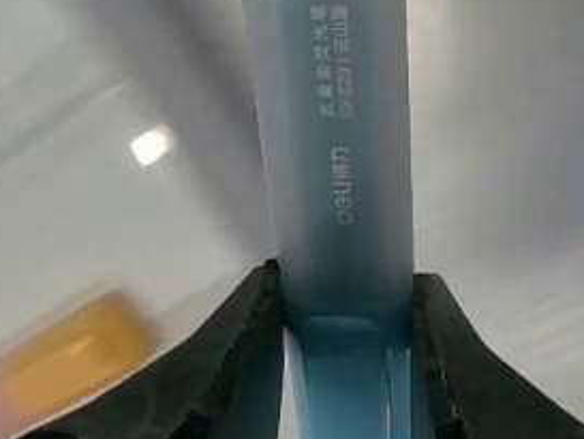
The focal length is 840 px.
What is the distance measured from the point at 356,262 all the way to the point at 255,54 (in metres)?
0.04

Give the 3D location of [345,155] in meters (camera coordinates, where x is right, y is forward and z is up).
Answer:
(0.008, 0.125, 0.010)

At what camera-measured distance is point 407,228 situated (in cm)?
13.5

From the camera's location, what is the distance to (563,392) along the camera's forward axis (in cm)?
23.5

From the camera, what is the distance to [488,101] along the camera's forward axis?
213mm

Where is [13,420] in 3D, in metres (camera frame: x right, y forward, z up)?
(-0.092, 0.293, -0.067)

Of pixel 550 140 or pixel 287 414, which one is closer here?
pixel 550 140

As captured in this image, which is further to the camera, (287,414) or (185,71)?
(287,414)

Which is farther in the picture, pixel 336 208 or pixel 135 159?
pixel 135 159

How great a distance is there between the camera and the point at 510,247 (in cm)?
22.5

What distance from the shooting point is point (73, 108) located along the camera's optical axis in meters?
0.25

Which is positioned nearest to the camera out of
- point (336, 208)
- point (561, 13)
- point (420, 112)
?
point (336, 208)

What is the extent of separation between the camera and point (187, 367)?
4.00 inches

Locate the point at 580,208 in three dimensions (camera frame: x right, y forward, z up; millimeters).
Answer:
(76, 215, 3)

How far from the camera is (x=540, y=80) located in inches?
8.16

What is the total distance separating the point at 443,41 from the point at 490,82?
0.63 inches

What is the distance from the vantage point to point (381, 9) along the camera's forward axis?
11.3 cm

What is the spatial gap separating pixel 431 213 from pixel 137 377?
0.14m

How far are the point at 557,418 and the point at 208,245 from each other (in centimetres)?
17.9

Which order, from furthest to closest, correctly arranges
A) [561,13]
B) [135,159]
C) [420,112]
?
[135,159]
[420,112]
[561,13]

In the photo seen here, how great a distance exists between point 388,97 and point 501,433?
57 millimetres

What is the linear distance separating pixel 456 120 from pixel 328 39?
4.31 inches

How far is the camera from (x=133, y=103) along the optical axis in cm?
24.5
